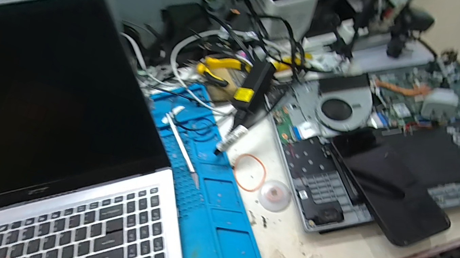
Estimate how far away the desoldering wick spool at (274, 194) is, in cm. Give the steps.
Endpoints: (257, 196), (290, 196)
Physical size ≈ 4.7 cm
Size in the image = 290 − 257 = 33 px
Focal length ≈ 230 px
Distance = focal length × physical size / size in the image = 230 × 4.7 / 33 = 32.8 cm
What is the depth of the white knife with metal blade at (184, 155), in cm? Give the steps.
Endpoints: (167, 112), (199, 185)
Physical size ≈ 12.6 cm
Size in the image = √((199 − 167)² + (185 − 112)²) = 80 px
Distance = focal length × physical size / size in the image = 230 × 12.6 / 80 = 36.2 cm
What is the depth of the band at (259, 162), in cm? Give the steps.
Endpoints: (249, 153), (249, 192)
Physical size ≈ 5.9 cm
Size in the image = 192 − 153 = 39 px
Distance = focal length × physical size / size in the image = 230 × 5.9 / 39 = 34.8 cm
